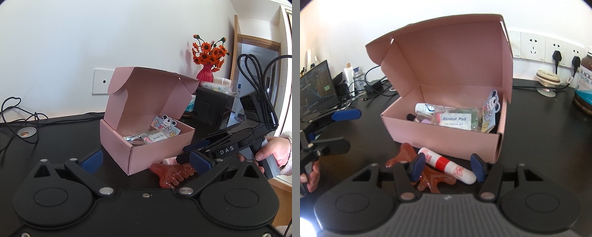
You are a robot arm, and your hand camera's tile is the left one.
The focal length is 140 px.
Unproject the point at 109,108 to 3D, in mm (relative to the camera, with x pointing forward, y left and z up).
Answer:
(238, 66, 18)

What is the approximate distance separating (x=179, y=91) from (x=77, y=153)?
10.55 inches

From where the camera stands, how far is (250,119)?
0.666ft

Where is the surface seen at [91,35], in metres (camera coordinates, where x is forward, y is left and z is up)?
(0.378, 0.187, 0.290)

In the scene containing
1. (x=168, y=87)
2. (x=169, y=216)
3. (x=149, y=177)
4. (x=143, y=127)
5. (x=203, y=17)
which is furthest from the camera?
(x=203, y=17)

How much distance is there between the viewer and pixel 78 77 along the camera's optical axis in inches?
15.91

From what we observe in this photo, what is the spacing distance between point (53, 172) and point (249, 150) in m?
0.280

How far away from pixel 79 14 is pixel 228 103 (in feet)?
2.471

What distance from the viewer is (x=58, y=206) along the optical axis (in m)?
0.041

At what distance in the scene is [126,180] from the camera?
0.196 meters

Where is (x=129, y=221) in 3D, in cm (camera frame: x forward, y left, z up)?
(4.1, 0.6, -3.9)

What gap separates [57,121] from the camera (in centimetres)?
34.0

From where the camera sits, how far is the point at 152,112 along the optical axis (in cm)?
35.1

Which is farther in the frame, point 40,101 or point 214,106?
point 214,106

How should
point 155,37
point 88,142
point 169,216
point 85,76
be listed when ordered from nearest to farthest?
1. point 169,216
2. point 88,142
3. point 85,76
4. point 155,37

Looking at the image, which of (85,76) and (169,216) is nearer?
(169,216)

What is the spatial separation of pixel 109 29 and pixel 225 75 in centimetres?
145.7

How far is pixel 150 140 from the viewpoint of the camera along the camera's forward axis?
0.274 metres

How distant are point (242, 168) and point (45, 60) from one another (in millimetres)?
489

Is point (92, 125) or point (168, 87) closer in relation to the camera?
point (168, 87)

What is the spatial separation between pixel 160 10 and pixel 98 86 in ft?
1.620

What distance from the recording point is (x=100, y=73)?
0.451 meters

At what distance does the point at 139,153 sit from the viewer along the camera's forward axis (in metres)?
0.202
